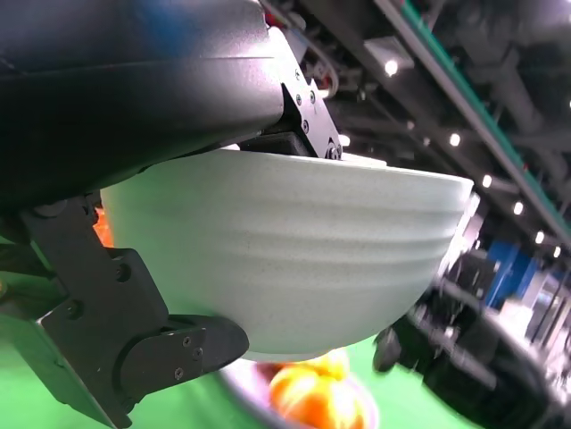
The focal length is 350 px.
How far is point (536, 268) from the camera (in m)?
5.79
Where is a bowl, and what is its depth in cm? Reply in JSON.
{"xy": [310, 250], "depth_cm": 9.3}
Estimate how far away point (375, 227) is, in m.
0.10
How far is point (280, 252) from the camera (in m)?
0.09
